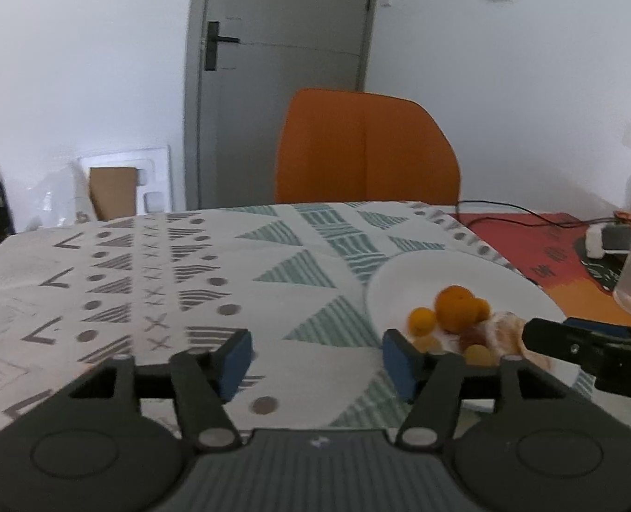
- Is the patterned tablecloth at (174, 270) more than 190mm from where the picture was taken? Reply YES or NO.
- YES
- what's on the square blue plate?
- plate is round and white; it holds fruit
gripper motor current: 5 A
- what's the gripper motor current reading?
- The gripper motor current is 5 A.
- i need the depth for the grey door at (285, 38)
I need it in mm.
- Approximately 1370mm
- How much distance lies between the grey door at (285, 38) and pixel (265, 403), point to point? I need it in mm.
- Approximately 1603mm
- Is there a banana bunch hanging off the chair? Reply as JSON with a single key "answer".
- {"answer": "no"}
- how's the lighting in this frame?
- a bit dim, soft indoor light
